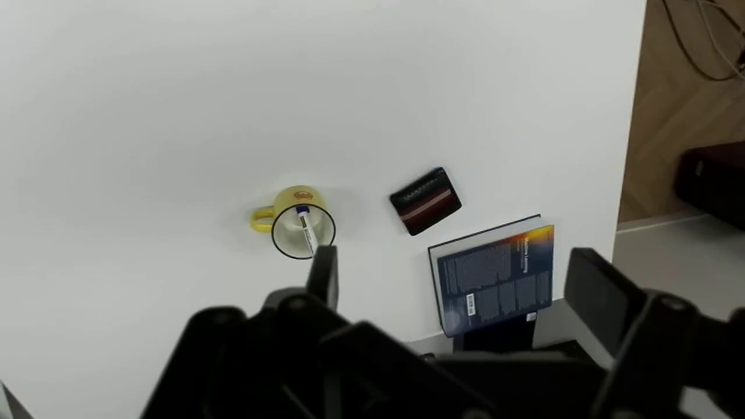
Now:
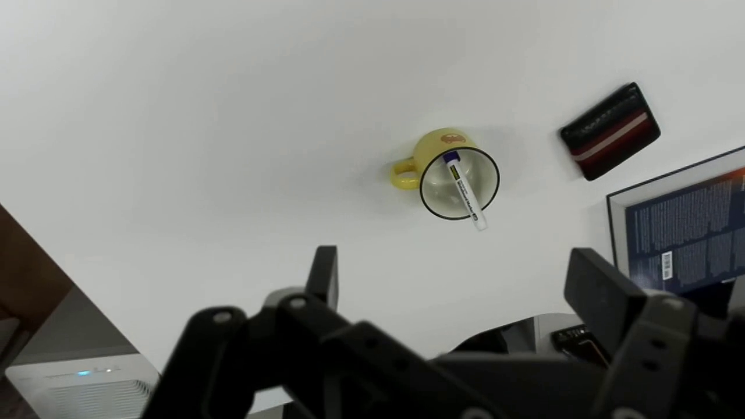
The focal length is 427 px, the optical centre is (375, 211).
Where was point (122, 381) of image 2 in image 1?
out of view
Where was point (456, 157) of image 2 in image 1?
[306, 210]
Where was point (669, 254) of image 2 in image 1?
[472, 295]
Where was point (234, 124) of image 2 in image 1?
[114, 165]
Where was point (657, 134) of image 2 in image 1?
[459, 205]
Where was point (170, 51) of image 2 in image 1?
[59, 99]
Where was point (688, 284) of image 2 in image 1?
[487, 320]
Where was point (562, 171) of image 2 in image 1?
[392, 227]
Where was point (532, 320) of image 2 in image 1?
hidden
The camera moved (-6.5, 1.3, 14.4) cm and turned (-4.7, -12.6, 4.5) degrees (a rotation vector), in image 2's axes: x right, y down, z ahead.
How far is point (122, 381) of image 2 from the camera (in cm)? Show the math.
Match in image 1: out of view, so can't triangulate
Depth ≈ 110.7 cm
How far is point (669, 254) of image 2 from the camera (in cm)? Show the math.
Match in image 1: (472, 295)
Lens distortion: small
Corrected for the turn = (472, 295) rotated by (4.7, 12.6, -4.5) degrees = (581, 252)
Parallax in x = 581 - 669 = -88 px
Pixels from centre = 581 - 375 = 206 px
Depth = (focal length · move right - pixels from centre · move ahead) / parallax = (427 · (-6.5) - 206 · 14.4) / (-88) = (-2775.5 - 2966.4) / (-88) = -5741.9 / (-88) = 65.2 cm
